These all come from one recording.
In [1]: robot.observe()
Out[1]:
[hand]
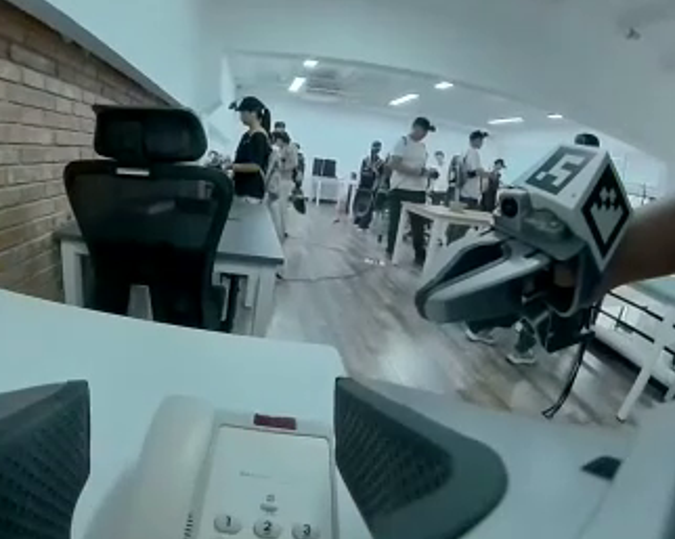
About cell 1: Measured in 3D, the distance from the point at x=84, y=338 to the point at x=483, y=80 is 4014mm.
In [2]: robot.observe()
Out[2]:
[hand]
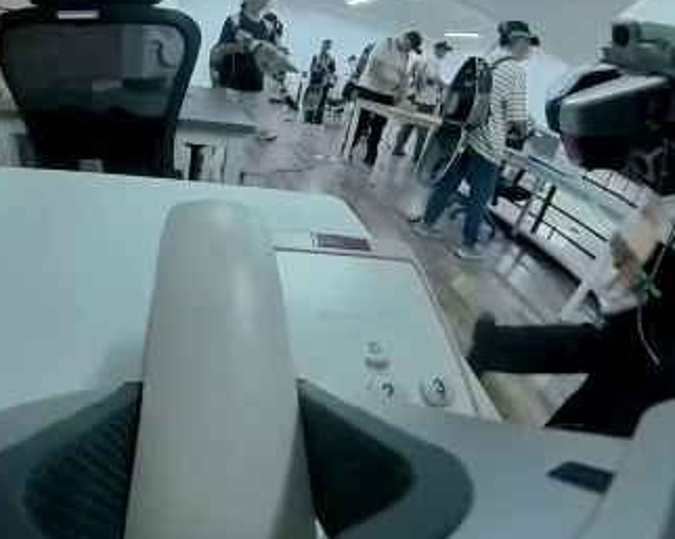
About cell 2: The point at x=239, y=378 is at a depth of 100mm.
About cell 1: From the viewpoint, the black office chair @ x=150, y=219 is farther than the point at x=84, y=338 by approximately 365mm.
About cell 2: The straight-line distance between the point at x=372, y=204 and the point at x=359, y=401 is 2717mm.
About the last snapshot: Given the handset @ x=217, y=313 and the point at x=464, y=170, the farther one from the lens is the point at x=464, y=170.
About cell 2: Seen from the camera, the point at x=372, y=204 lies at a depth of 2746mm.
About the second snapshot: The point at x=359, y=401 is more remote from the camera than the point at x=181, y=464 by 28mm.
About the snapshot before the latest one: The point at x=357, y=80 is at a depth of 4760mm.
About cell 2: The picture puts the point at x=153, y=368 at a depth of 93mm.
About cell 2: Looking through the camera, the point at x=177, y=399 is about 90mm away.
